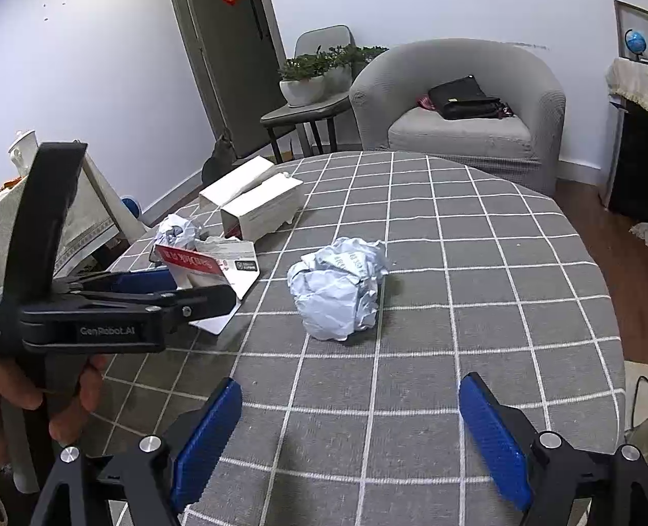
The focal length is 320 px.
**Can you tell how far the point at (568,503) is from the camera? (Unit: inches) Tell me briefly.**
The camera is 1.4 inches from the point at (568,503).

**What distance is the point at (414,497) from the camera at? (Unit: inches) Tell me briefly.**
About 3.7 inches from the camera.

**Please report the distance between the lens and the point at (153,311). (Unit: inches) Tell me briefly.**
4.7 inches from the camera.

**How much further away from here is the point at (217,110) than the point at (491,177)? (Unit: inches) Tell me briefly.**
Roughly 77.2 inches.

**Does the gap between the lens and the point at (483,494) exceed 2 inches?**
Yes.

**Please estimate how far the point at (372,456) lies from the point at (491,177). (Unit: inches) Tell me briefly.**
About 10.8 inches apart.

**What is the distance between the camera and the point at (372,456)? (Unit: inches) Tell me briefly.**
Close to 4.5 inches.

